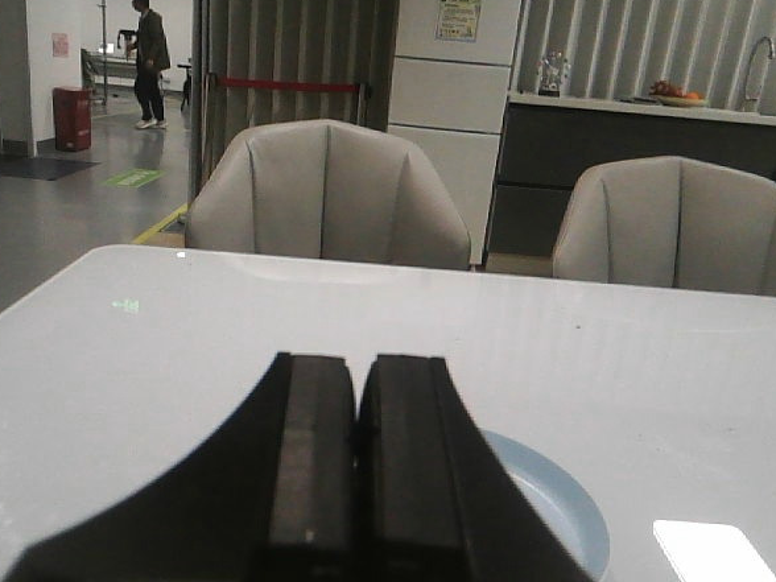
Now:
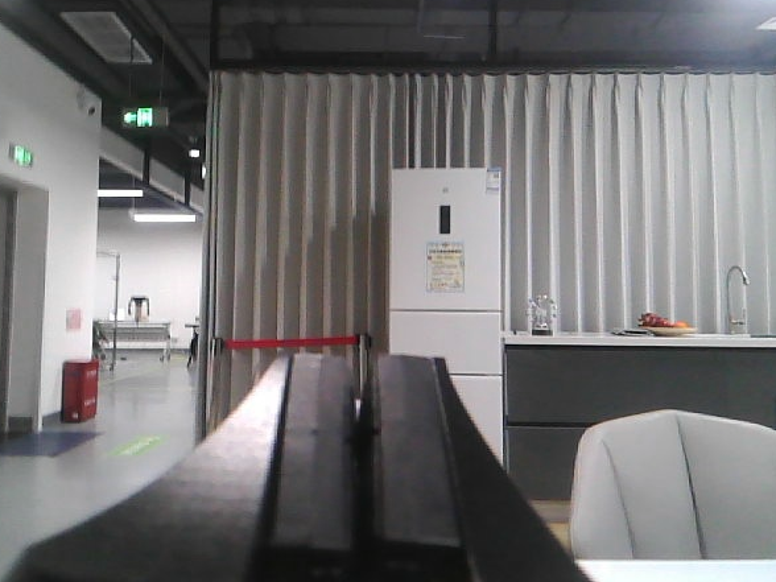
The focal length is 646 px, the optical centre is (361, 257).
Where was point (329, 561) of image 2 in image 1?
on the gripper
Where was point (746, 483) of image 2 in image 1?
[734, 228]
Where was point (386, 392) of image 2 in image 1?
on the gripper
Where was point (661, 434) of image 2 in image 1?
[662, 177]
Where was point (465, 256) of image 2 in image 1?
[482, 1]
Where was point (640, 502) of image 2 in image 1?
[626, 237]
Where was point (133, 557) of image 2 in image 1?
on the gripper
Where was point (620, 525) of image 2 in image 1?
[603, 256]
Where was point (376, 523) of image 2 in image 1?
on the gripper
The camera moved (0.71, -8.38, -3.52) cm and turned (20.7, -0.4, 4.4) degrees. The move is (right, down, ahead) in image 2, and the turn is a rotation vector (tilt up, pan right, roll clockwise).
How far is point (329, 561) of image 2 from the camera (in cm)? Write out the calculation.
In image 1: it moves with the camera, so can't triangulate
Estimated depth: about 7.1 cm
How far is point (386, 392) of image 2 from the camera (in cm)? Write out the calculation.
In image 1: it moves with the camera, so can't triangulate
Estimated depth: about 10.0 cm
